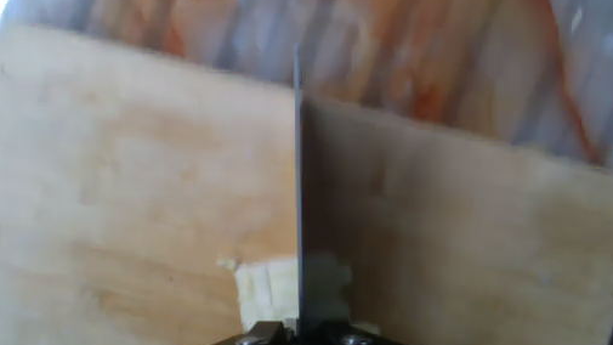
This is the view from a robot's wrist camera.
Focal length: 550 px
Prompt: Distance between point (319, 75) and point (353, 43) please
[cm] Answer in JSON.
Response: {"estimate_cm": 2.4}

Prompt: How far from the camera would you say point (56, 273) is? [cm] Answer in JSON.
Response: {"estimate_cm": 28.4}

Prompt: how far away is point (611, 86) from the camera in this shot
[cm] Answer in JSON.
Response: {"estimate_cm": 27.6}

